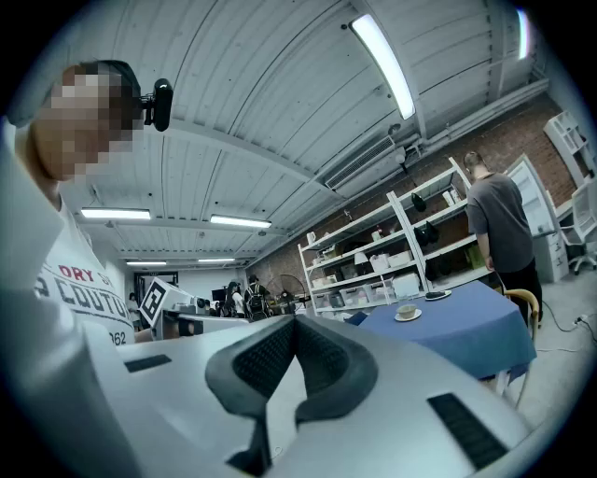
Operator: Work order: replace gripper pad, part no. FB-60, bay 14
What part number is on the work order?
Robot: FB-60
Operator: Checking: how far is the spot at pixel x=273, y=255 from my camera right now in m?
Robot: Roughly 4.66 m.
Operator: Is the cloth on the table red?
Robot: No, it's blue.
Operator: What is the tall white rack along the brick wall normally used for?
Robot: Storing items
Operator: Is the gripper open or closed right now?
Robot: Partly open, tips together
